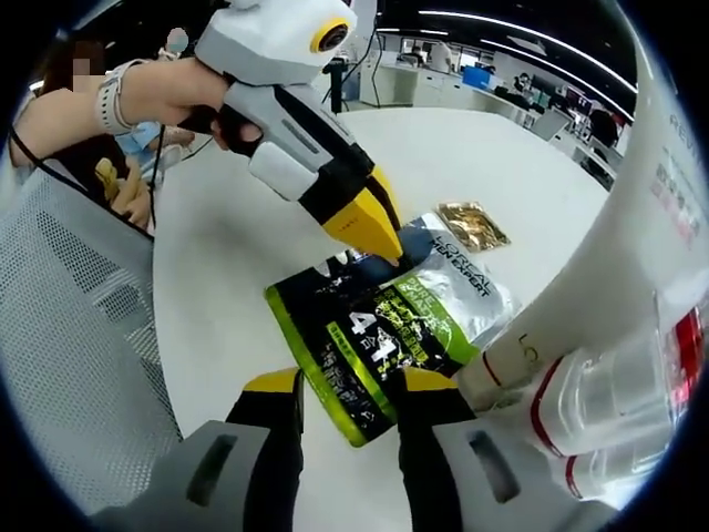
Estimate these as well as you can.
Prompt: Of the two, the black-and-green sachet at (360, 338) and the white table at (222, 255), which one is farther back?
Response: The white table lies farther out.

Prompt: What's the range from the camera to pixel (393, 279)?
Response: About 16.1 centimetres from the camera.

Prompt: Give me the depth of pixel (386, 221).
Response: The depth is 12.5 centimetres.

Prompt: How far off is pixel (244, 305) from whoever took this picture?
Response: I'd say 14.8 centimetres.

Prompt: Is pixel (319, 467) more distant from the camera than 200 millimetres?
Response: No

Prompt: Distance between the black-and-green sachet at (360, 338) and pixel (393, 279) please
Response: 4.9 centimetres

